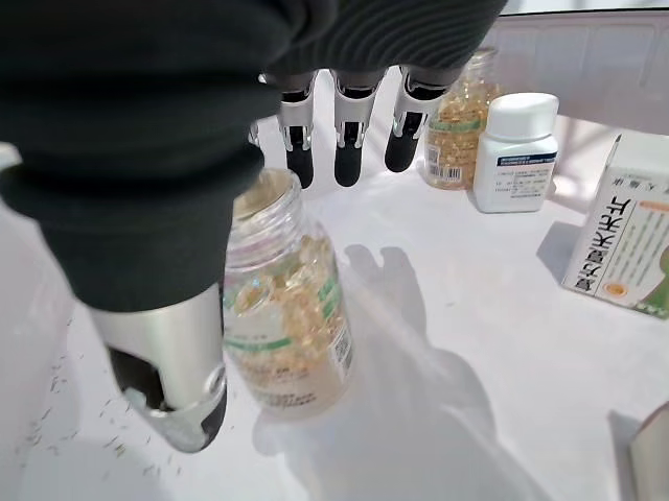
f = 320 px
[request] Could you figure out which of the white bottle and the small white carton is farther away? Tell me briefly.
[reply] The white bottle is further.
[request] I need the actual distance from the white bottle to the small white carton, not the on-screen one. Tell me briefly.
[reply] Best guess: 8.6 cm.
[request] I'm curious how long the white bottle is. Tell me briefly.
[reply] close to 7.4 cm
